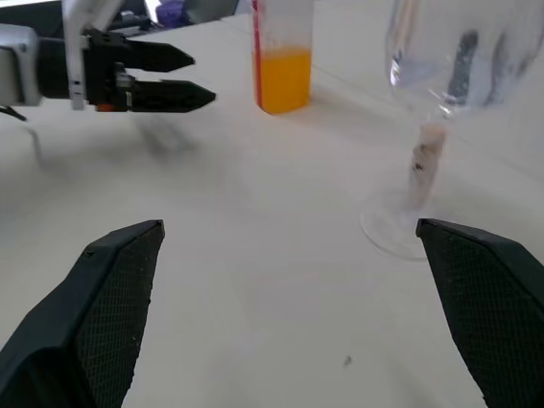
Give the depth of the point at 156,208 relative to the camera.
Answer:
29.0 cm
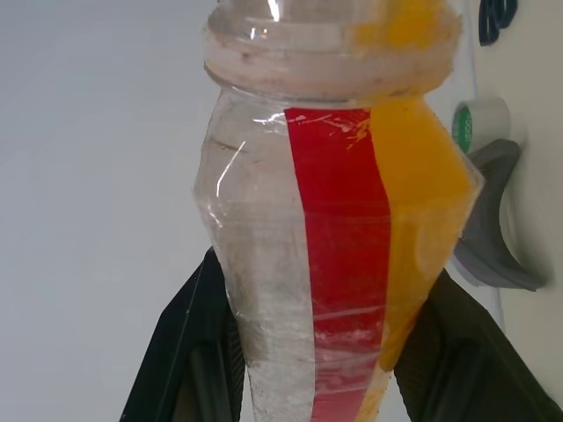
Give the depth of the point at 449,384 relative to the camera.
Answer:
6.3 cm
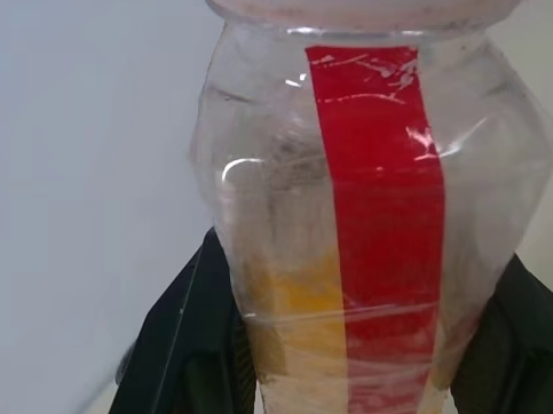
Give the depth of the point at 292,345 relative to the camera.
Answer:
6.6 cm
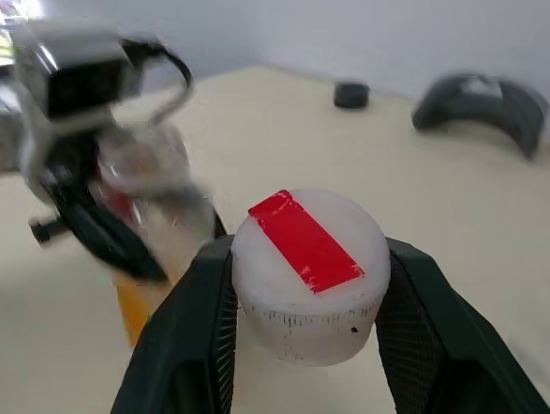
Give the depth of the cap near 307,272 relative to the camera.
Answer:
7.4 cm
